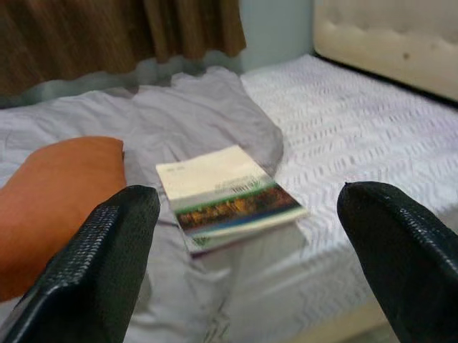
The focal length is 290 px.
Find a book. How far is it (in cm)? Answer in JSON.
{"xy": [223, 196], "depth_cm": 52.2}
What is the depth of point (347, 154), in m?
0.666
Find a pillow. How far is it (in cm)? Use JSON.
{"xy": [70, 175], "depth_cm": 45.0}
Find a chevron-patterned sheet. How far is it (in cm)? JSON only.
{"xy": [352, 126], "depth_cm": 76.7}
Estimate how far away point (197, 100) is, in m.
0.980
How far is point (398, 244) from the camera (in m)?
0.070
